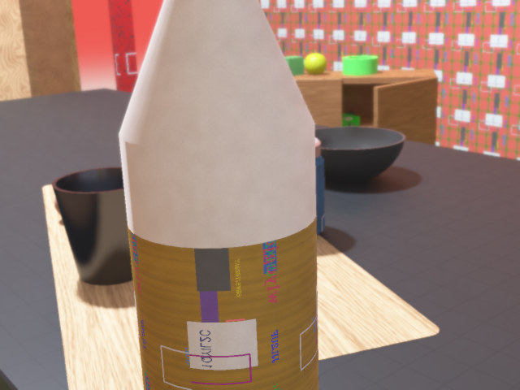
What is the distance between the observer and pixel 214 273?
24.1 centimetres

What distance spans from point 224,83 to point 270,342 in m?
0.10

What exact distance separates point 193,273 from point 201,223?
1.9 cm

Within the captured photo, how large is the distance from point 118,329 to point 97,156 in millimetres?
604

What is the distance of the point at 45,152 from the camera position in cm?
110.8

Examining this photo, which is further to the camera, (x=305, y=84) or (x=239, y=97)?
(x=305, y=84)

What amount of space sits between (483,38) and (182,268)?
3299mm

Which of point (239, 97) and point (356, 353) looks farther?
point (356, 353)

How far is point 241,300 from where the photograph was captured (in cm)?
24.5

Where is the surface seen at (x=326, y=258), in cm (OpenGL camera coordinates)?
(6.1, -5.9, -62.0)

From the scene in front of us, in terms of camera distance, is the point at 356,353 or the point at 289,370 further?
the point at 356,353

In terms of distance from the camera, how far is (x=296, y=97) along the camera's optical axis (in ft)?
0.82

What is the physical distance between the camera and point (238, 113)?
0.23m

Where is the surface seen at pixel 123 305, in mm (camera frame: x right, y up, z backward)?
(-110, -89, -541)

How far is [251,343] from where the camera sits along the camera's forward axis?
0.822ft

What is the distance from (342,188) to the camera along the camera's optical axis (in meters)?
0.84

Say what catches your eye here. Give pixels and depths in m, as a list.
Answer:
- cup (96, 224): 0.556 m

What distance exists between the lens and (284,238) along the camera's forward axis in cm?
24.6
